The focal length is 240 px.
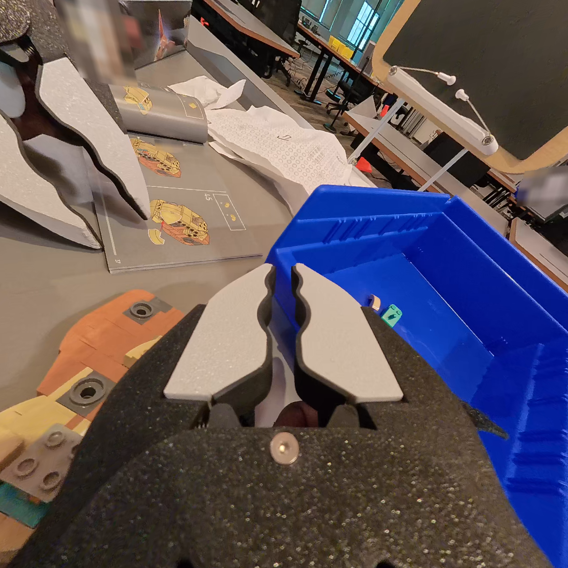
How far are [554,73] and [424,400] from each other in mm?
481

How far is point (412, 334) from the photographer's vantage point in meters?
0.269

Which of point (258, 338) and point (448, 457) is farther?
point (258, 338)

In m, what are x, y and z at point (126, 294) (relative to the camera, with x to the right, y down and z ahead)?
(-0.095, 0.007, 0.145)

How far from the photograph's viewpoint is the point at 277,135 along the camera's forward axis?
0.349 metres

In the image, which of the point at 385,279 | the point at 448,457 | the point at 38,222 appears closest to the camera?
the point at 448,457

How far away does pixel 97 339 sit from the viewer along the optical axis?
117 millimetres

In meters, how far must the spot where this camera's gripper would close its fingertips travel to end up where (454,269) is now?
0.302

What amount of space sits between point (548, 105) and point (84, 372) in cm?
53.9

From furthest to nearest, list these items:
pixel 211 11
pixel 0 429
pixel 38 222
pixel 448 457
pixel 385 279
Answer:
pixel 211 11 > pixel 385 279 > pixel 38 222 > pixel 0 429 > pixel 448 457

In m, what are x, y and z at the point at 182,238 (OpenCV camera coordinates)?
(-0.089, -0.040, 0.209)

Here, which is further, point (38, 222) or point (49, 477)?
point (38, 222)

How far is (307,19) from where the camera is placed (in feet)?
12.928

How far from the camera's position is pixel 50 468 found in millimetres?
72

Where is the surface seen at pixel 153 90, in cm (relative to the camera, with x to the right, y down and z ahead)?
(-14.1, -20.9, 25.9)

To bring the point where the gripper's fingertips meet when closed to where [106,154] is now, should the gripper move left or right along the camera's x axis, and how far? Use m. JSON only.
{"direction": "left", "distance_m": 0.114}

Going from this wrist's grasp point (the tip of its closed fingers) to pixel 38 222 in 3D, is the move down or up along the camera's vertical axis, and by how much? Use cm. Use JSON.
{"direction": "up", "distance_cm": 2.7}

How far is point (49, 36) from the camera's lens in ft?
0.417

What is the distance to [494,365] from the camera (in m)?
0.290

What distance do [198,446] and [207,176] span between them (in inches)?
11.23

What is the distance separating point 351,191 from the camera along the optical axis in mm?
170

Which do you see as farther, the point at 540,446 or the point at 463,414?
the point at 540,446

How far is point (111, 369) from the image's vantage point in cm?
11.0

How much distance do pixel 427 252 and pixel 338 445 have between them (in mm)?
371

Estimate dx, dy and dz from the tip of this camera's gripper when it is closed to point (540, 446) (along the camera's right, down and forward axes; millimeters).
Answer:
(166, 114, 10)

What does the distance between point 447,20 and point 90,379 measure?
0.594 meters

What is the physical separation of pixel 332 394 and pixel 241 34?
2876 millimetres
